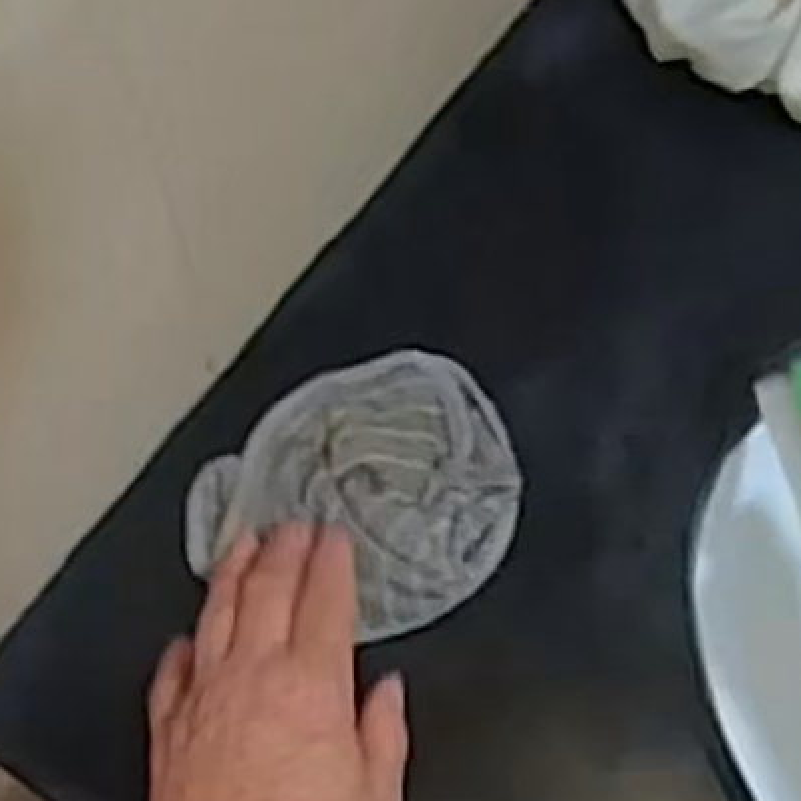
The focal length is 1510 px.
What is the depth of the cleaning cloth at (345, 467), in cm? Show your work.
Edge pixels: (185, 496), (521, 496)
Real size ≈ 12.7 cm
Size in pixels = 521 - 185 = 336 px
Distance from the camera = focal length · real size / size in pixels = 1510 · 12.7 / 336 = 57.1 cm
